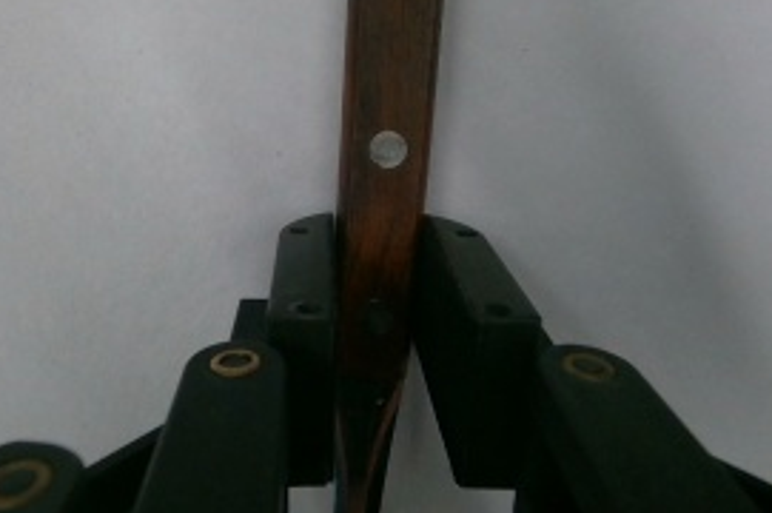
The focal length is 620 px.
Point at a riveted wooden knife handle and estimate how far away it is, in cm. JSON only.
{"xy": [408, 35], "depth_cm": 8.0}
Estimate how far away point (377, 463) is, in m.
0.089
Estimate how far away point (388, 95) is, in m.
0.082
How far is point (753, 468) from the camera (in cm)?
11.0
